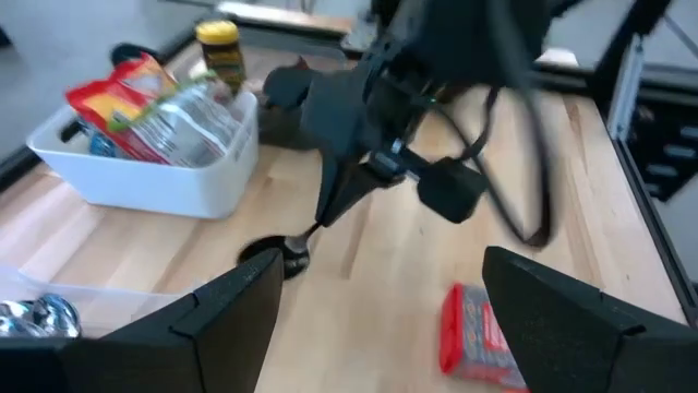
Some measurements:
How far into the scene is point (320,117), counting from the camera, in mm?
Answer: 218 mm
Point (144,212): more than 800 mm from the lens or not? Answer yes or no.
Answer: no
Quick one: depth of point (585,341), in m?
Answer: 0.066 m
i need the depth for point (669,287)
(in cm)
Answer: 35.5 cm
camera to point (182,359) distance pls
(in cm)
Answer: 5.6 cm
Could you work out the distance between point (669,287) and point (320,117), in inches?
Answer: 15.5 in
